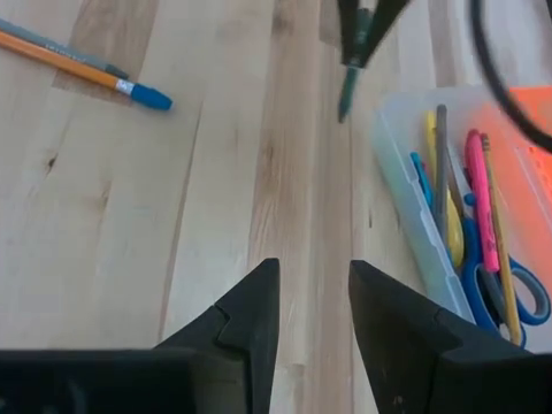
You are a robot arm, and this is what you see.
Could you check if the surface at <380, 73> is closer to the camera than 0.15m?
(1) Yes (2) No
(2) No
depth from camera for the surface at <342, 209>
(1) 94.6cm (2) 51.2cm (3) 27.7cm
(3) 27.7cm
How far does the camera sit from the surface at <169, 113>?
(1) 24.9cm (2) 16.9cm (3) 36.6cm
(1) 24.9cm
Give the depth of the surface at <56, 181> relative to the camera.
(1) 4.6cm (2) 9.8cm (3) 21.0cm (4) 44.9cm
(3) 21.0cm
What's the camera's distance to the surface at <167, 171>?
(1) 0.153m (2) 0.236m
(2) 0.236m
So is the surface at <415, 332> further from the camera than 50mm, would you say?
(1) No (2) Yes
(2) Yes
